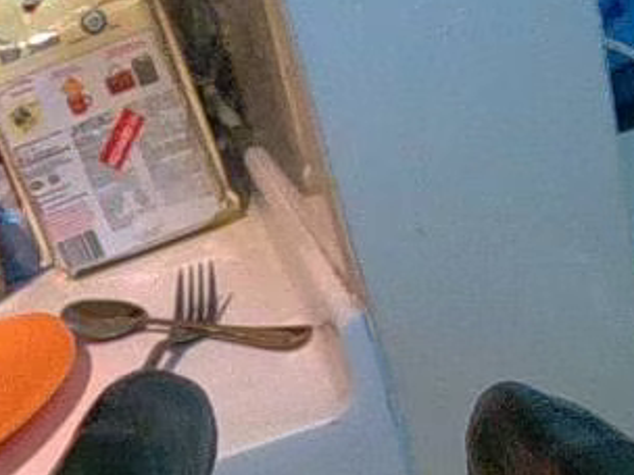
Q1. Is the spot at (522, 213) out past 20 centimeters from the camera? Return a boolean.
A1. True

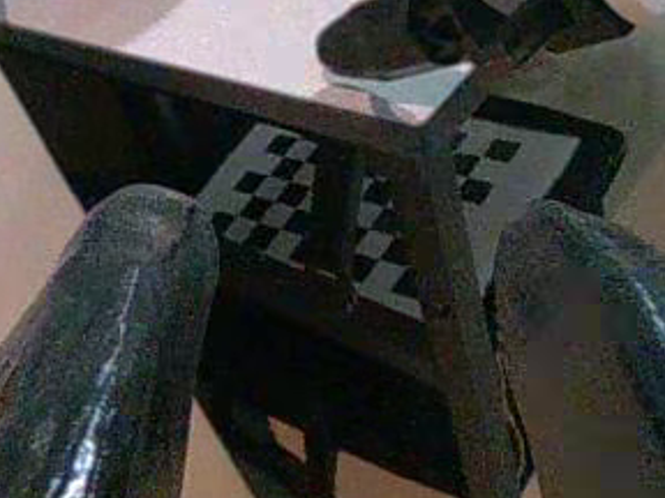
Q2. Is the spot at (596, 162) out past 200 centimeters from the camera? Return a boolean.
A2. False

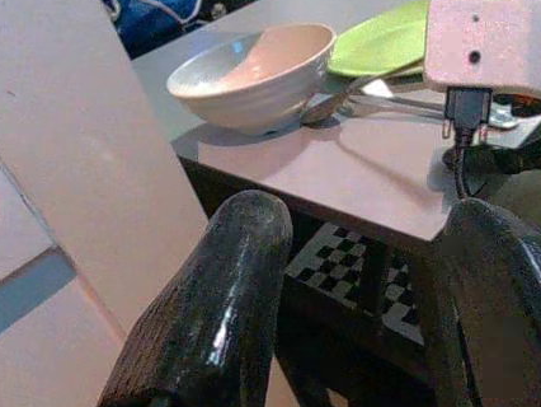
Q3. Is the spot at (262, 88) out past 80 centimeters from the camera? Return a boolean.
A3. False

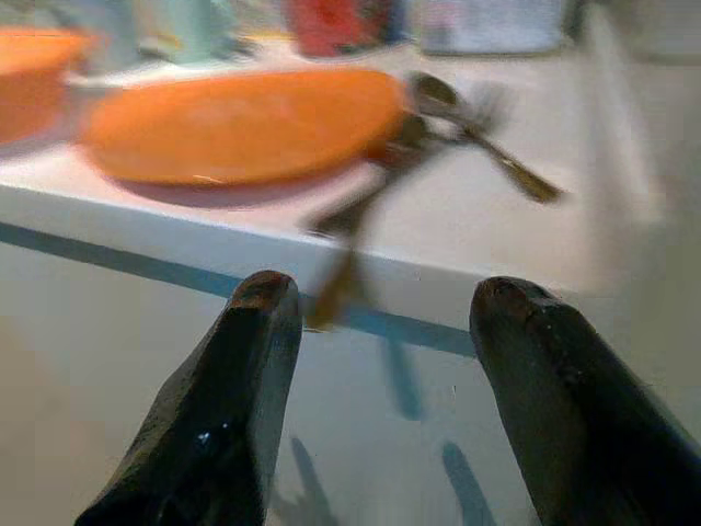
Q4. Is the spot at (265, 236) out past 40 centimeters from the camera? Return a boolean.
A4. False

